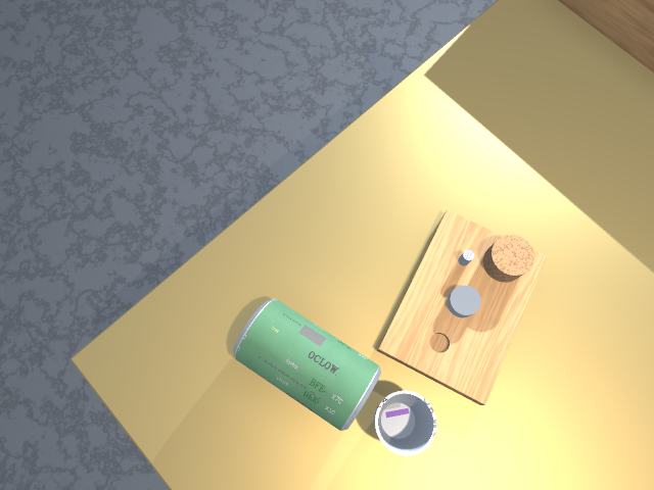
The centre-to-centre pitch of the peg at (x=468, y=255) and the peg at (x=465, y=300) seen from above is 43 mm.
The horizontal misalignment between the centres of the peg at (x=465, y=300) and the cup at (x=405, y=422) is 126 mm.
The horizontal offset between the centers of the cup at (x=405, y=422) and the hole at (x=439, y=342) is 81 mm.
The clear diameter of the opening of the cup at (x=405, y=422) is 47 mm.
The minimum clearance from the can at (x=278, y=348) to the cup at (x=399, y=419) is 12 mm.
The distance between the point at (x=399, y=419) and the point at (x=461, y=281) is 145 mm.
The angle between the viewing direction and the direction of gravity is 17°.
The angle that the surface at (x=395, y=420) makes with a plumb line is 90°.
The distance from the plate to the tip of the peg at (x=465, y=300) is 15 mm.
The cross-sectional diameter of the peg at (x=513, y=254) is 40 mm.
